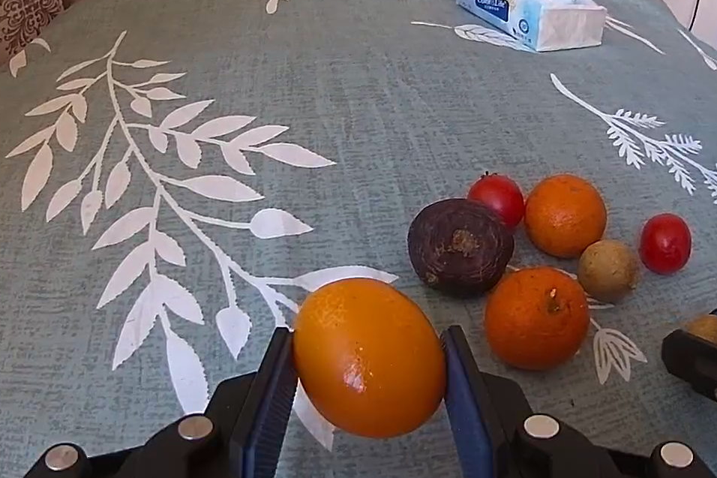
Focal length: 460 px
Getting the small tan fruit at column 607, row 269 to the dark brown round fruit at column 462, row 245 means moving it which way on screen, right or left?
left
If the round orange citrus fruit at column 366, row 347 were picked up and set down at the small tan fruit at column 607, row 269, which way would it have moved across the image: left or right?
right
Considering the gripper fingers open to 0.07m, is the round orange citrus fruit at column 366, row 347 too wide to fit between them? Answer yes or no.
no
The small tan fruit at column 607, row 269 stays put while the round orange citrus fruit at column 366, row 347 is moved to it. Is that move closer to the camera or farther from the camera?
farther
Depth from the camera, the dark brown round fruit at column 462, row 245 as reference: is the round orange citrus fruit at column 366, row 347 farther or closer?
closer
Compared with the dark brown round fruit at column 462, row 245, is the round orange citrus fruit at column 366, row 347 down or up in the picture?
down
